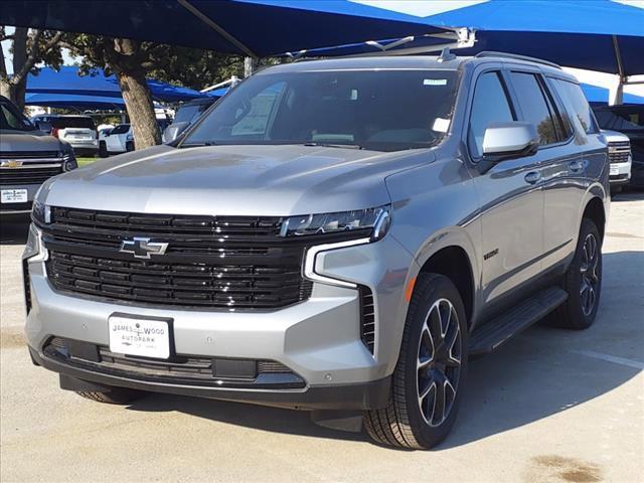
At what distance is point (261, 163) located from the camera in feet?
12.3

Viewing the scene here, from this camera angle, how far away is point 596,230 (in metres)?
6.42

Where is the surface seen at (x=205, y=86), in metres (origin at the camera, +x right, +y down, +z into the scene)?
(-6.91, -9.25, 48.16)

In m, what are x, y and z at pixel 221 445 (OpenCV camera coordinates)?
(-0.49, 0.99, 3.94)

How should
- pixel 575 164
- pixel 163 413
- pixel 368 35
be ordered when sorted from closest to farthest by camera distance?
pixel 163 413 → pixel 575 164 → pixel 368 35

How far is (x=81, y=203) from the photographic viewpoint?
3572 mm

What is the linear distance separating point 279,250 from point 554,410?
2.06 meters

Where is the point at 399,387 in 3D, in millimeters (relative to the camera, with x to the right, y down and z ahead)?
(337, 634, 3504)

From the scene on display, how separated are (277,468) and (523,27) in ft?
49.3

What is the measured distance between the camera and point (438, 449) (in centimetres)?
386

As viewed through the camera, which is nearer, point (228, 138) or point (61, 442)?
point (61, 442)

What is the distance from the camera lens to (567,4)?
745 inches

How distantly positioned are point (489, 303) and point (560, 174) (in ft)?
4.68

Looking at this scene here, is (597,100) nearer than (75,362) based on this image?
No

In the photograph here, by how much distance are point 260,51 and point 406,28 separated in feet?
11.5

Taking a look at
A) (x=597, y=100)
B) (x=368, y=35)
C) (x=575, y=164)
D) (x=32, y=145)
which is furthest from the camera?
(x=597, y=100)

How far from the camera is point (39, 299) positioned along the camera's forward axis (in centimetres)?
372

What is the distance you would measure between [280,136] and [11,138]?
267 inches

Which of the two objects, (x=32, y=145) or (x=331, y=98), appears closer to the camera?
(x=331, y=98)

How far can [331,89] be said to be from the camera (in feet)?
15.7

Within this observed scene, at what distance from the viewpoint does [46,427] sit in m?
4.20

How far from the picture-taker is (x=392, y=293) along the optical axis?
3.32 metres

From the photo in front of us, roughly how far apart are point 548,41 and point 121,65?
389 inches
